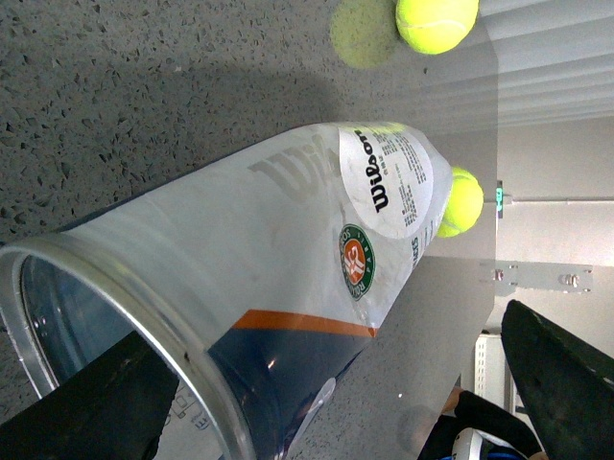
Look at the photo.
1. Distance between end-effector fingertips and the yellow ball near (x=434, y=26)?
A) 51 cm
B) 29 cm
B
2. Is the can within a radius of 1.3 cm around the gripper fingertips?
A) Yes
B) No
B
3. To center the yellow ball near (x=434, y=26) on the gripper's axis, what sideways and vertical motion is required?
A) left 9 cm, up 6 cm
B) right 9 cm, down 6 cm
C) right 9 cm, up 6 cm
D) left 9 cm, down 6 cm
C
